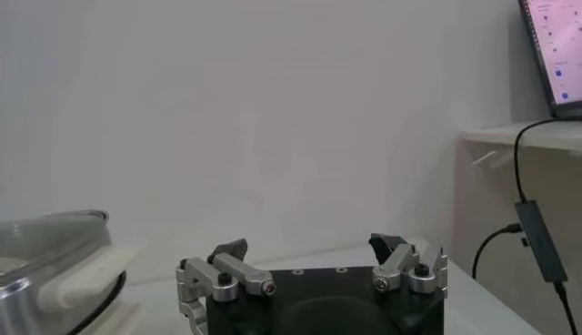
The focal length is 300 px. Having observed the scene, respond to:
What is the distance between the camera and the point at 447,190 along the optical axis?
2.274 feet

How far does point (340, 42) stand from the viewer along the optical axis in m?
0.613

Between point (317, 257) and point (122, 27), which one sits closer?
point (122, 27)

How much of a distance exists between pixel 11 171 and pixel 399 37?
2.700 feet

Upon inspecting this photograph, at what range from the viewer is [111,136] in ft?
1.961

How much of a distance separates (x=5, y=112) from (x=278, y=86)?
0.520 metres

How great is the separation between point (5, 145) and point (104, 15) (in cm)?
31.5

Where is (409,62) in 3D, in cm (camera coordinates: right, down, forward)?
(24.3, -22.8, 63.2)

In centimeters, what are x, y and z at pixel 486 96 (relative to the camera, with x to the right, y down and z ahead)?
(42.4, -16.3, 65.8)

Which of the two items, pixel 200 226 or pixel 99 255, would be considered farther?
pixel 200 226

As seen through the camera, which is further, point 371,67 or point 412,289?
point 371,67

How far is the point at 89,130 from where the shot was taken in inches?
23.25

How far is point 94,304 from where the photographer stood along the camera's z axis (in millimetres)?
283

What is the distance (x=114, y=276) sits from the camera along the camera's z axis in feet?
0.878

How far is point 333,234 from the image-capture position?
2.273 feet

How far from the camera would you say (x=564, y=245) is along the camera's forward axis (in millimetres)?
677

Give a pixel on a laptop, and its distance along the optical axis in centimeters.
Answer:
[556,50], 58.1 centimeters

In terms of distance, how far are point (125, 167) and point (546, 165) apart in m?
0.888
